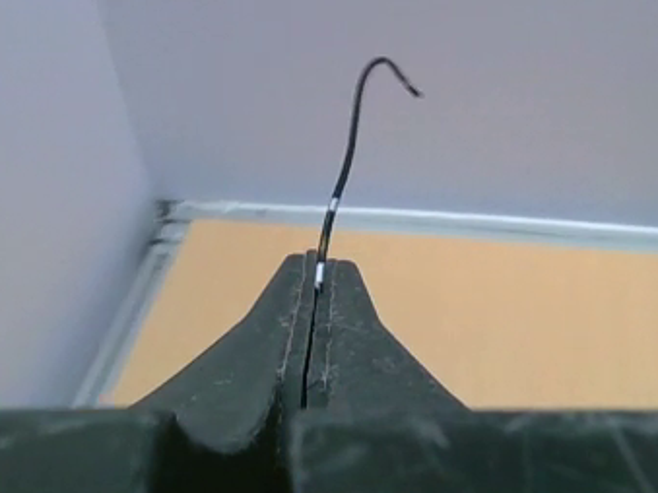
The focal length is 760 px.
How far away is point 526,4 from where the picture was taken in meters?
0.577

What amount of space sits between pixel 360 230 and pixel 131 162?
9.16 inches

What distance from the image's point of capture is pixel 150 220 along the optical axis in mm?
791

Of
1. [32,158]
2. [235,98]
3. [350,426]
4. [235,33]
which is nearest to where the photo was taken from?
[350,426]

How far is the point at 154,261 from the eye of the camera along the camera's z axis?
0.734m

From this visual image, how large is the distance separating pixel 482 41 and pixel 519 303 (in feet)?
0.734

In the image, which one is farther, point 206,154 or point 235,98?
point 206,154

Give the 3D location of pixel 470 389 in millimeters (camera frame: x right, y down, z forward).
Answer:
(110, 109, 594)

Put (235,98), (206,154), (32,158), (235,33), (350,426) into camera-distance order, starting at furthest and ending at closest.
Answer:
(206,154) > (235,98) > (235,33) > (32,158) > (350,426)

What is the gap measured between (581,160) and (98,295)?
17.85 inches

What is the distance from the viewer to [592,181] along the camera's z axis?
685 mm

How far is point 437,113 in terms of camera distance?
2.185ft

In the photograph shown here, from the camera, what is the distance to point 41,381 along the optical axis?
0.623 meters

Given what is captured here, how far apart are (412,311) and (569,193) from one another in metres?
0.191

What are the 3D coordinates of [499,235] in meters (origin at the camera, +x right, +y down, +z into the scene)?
(0.161, -0.011, 0.714)

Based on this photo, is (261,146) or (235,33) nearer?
(235,33)

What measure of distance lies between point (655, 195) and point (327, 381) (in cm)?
67.0

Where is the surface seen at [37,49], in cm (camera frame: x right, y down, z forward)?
(-22.0, -14.9, 56.9)

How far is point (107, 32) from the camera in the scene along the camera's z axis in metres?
0.671

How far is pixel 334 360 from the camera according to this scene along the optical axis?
92 mm

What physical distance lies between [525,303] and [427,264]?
93mm

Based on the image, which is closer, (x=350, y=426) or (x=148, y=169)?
(x=350, y=426)

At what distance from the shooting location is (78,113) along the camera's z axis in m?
0.639
